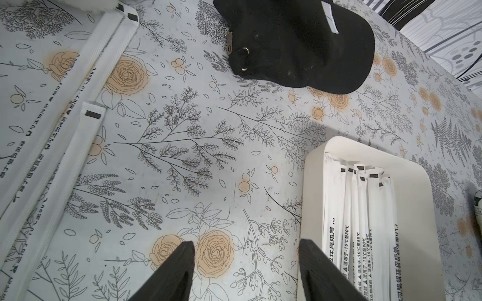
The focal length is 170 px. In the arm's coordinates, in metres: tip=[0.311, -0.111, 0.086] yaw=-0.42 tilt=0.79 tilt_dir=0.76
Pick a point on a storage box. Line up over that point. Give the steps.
Storage box: at (422, 278)
Spot straight below the gripper: (216, 226)
Offset right in the image ≈ 0.262 m
Offset up in the image ≈ -0.070 m
Image right, in the arm's axes = (cos(yaw), sin(yaw)) = (cos(-0.42), sin(-0.42)) = (0.913, -0.408)
Image up, in the arm's axes = (-sin(yaw), cos(yaw)) = (0.408, 0.913)
Move = offset right · image right + offset up · image up = 0.262 · (0.913, -0.408) + (-0.070) · (0.408, 0.913) = (0.211, -0.171) m
Target = tip + move = (0.311, -0.111) + (0.211, -0.171) = (0.522, -0.282) m
Distance to move = √(0.211² + (-0.171)²) = 0.272 m
Lined up to begin with (within 0.02 m)? 0.272 ≥ 0.02, so no
